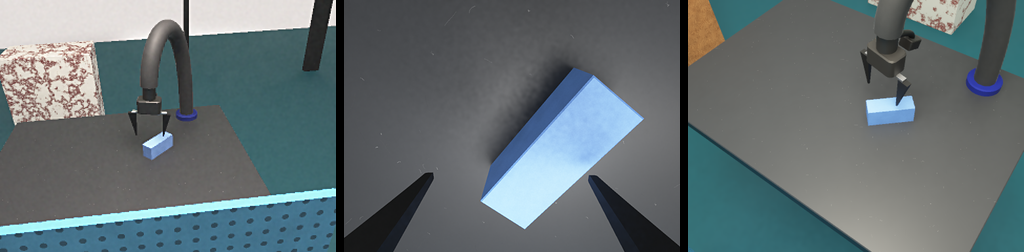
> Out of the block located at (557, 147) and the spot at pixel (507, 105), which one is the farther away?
The spot at pixel (507, 105)
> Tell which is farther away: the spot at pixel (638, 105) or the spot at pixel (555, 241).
The spot at pixel (555, 241)
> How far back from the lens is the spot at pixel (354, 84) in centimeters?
17.1 cm
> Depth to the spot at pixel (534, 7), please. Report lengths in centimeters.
14.4 cm
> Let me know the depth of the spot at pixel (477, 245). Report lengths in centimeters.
22.8 cm
